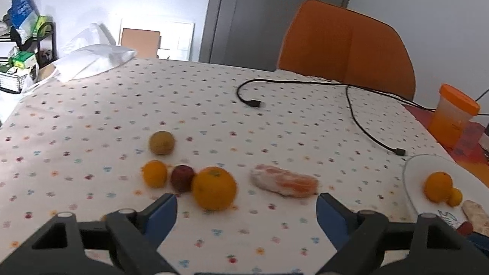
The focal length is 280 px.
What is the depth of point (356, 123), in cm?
45.8
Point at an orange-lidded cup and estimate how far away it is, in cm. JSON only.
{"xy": [455, 113], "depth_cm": 45.9}
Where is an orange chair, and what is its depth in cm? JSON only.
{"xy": [346, 48], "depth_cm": 81.1}
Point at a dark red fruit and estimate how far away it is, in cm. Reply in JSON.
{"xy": [182, 177], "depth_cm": 24.9}
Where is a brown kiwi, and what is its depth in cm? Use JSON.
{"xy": [162, 142], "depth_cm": 28.4}
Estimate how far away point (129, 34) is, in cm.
153.8
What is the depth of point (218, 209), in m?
0.243
